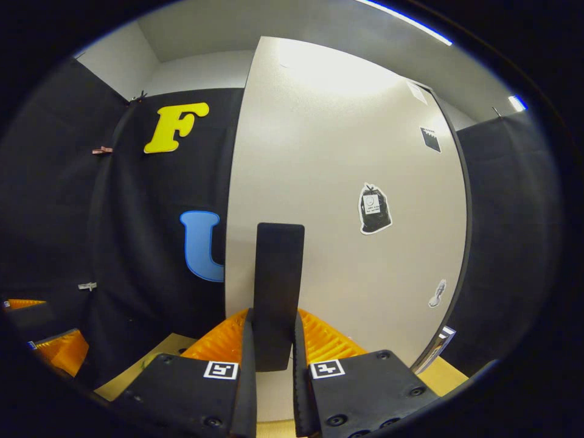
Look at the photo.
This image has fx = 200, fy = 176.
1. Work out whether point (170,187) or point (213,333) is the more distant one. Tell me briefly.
For point (170,187) versus point (213,333), the deeper object is point (170,187).
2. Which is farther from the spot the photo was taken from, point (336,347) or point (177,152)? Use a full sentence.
From the camera's viewpoint, the farther of point (336,347) and point (177,152) is point (177,152).
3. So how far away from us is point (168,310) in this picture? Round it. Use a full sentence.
The estimated depth of point (168,310) from the camera is 0.56 m.
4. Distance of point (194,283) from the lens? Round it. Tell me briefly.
Looking through the camera, point (194,283) is about 0.61 m away.
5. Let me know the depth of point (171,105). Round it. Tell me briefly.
Point (171,105) appears at a camera distance of 0.66 m.
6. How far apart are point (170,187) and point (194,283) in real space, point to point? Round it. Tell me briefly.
The estimated distance from point (194,283) to point (170,187) is 0.42 m.
